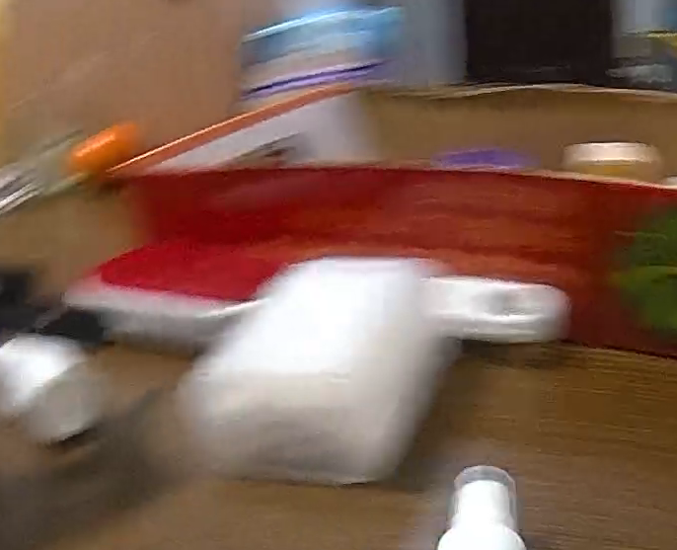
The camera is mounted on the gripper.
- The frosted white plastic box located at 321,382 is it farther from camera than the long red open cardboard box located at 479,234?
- no
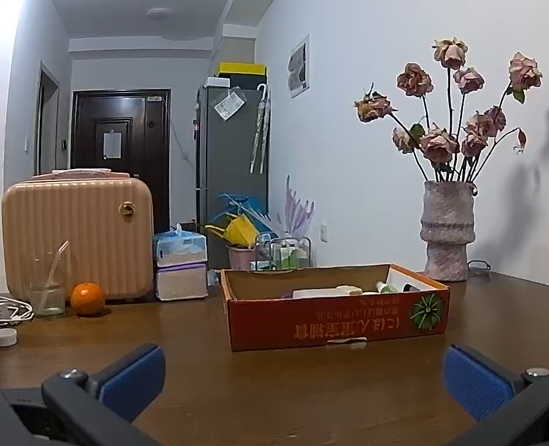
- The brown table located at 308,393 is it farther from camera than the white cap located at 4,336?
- no
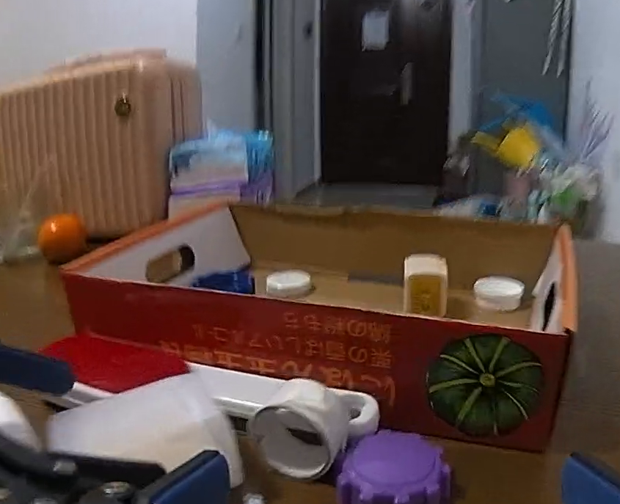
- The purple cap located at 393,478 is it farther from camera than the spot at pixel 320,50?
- no
